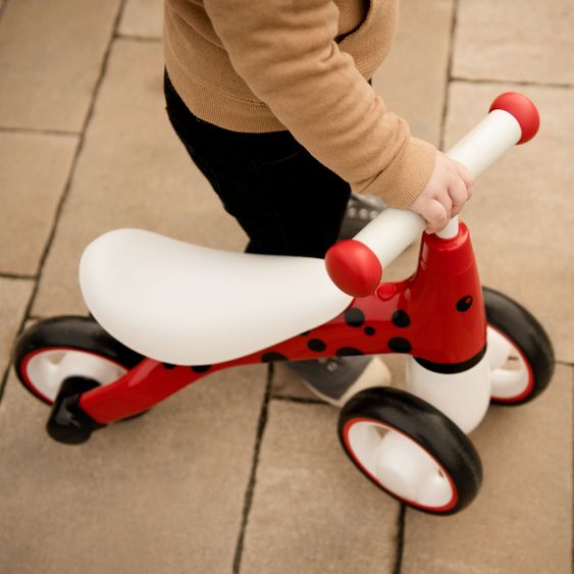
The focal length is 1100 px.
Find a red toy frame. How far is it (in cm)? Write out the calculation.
Position in the image: (349, 330)
Endpoints: (83, 407), (480, 294)
Size in pixels = sqrt((480 - 83)^2 + (407 - 294)^2) = 413 px
Real size ≈ 38.1 cm
Depth = focal length * real size / size in pixels = 1100 * 38.1 / 413 = 101.5 cm
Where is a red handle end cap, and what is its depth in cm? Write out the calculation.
Position in the image: (354, 268)
Endpoints: (332, 246), (374, 290)
Size in pixels = sqrt((374 - 332)^2 + (290 - 246)^2) = 61 px
Real size ≈ 4.5 cm
Depth = focal length * real size / size in pixels = 1100 * 4.5 / 61 = 81.1 cm
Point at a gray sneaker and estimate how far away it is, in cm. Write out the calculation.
Position in the image: (342, 376)
Endpoints: (293, 371), (389, 374)
Size in pixels = sqrt((389 - 293)^2 + (374 - 371)^2) = 96 px
Real size ≈ 10.9 cm
Depth = focal length * real size / size in pixels = 1100 * 10.9 / 96 = 124.9 cm
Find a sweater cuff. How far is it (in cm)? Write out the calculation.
Position in the image: (404, 174)
Endpoints: (382, 200), (431, 145)
Size in pixels = sqrt((431 - 382)^2 + (200 - 145)^2) = 74 px
Real size ≈ 5.6 cm
Depth = focal length * real size / size in pixels = 1100 * 5.6 / 74 = 83.2 cm
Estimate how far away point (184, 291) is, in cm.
99.1
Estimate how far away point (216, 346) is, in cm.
99.6
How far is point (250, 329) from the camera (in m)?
0.99
